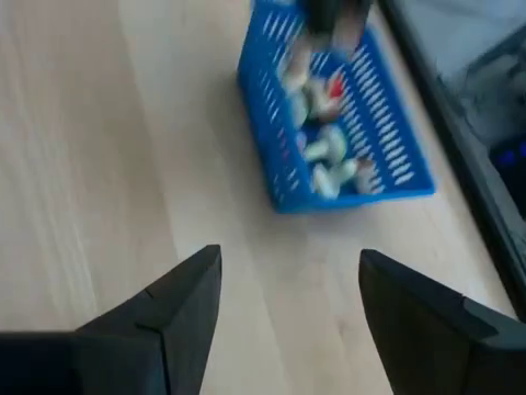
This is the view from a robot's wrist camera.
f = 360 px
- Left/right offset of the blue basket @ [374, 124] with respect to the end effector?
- 7.9 cm right
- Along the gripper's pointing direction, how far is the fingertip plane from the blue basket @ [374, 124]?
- ~19.0 cm
